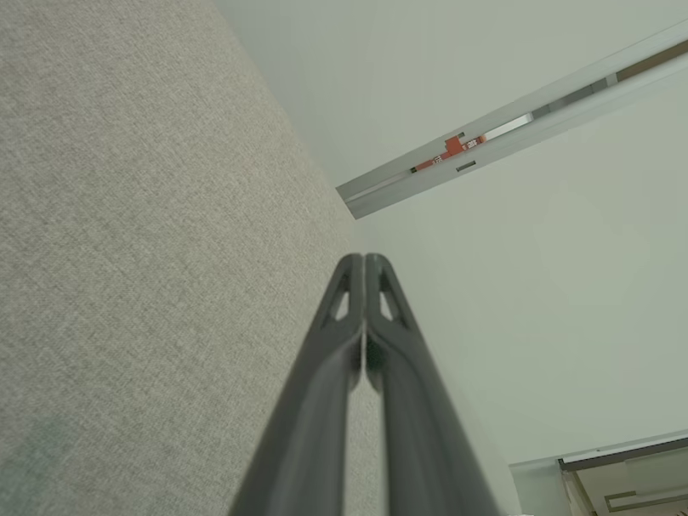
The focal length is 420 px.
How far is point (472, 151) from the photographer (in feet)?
2.369

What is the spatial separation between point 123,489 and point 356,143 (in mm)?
666

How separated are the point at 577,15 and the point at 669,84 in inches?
7.42

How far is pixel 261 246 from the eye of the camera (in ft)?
0.915

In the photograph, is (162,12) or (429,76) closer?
(162,12)

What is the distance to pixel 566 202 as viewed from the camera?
0.743 meters

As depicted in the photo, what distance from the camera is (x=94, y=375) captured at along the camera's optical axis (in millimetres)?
162

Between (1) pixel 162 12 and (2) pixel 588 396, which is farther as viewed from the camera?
(2) pixel 588 396

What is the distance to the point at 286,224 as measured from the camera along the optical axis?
0.317m

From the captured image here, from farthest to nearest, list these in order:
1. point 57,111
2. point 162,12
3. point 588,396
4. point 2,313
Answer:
point 588,396 > point 162,12 > point 57,111 > point 2,313

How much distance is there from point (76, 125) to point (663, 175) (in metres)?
0.846

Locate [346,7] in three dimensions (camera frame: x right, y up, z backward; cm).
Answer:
(0.4, 38.7, -62.3)

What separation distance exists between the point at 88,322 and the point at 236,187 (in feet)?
0.455

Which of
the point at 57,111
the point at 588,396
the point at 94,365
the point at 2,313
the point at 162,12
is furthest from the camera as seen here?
the point at 588,396

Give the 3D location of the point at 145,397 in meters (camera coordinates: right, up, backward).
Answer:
(-0.083, -0.059, -0.176)

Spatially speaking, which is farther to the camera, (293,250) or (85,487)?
(293,250)

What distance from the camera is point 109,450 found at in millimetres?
158

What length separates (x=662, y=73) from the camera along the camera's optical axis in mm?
610

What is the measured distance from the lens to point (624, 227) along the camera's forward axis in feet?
2.471

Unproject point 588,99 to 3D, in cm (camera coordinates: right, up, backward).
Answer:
(39.4, 25.6, -64.9)

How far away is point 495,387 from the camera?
1038 mm

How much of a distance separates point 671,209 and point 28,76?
0.910 meters

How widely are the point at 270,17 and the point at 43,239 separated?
0.612 meters
